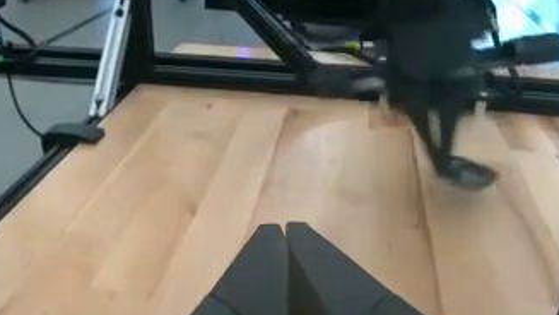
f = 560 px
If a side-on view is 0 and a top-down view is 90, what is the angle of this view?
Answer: approximately 29 degrees
